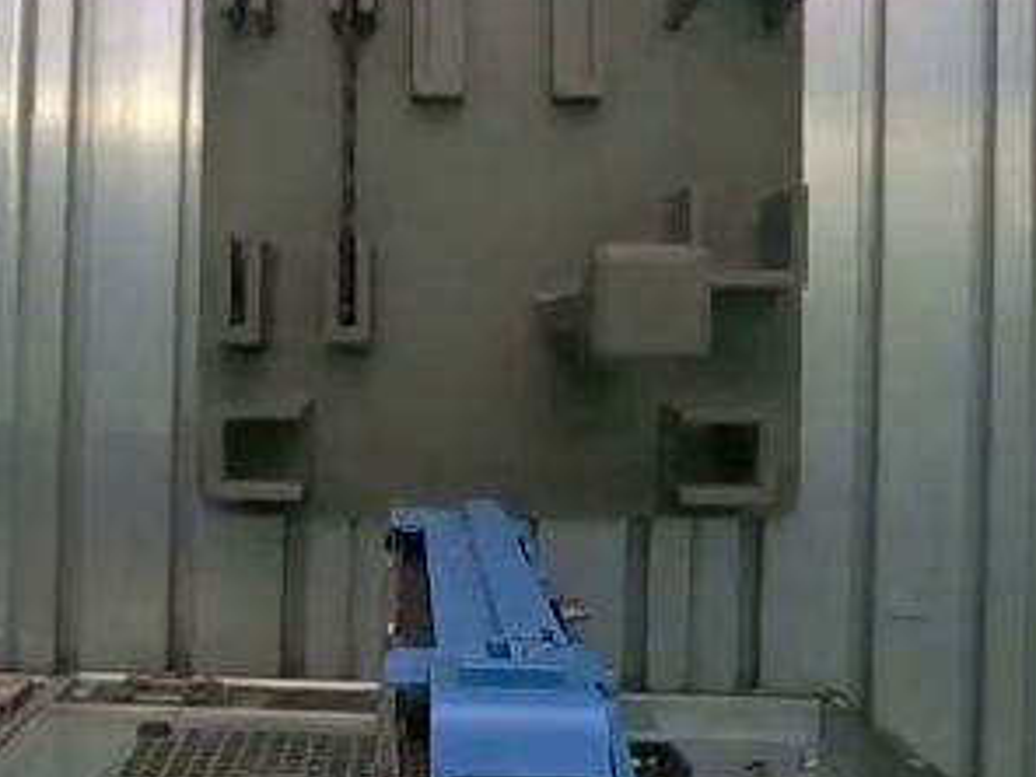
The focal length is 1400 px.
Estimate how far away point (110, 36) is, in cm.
49.2
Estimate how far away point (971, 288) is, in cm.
49.3
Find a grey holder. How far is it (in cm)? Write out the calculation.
Location: (505, 173)
Edge pixels: (203, 198), (801, 208)
Apparent span = √((801 - 203)² + (208 - 198)²) = 598 px
Actual span ≈ 20.2 cm
Depth = focal length · actual span / apparent span = 1400 · 20.2 / 598 = 47.3 cm
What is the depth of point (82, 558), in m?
0.489
